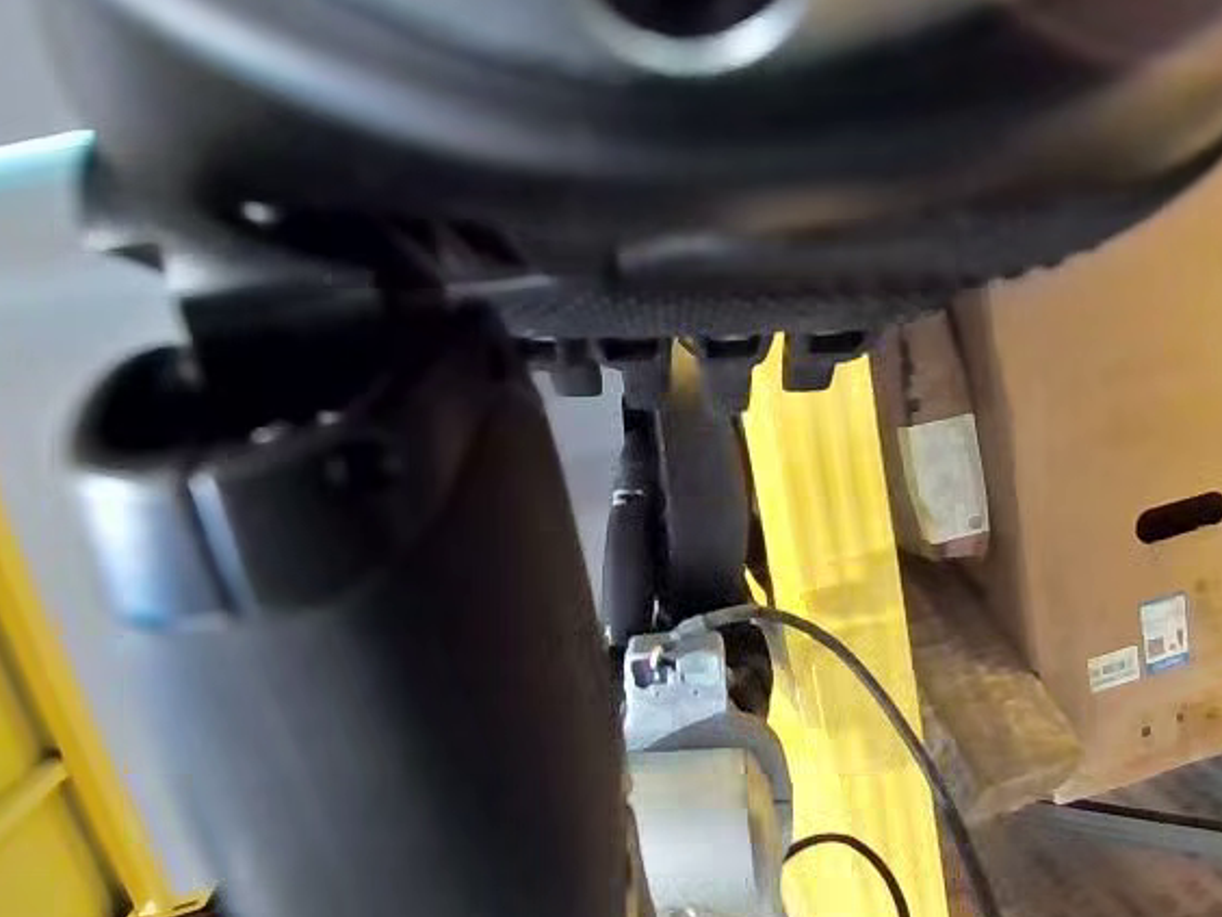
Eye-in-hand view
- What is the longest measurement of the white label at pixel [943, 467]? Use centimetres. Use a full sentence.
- The actual length of the white label at pixel [943, 467] is close to 8.8 cm.
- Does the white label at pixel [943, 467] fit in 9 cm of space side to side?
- yes
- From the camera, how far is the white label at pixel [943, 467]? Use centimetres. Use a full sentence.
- The range from the camera to the white label at pixel [943, 467] is 45.7 cm.
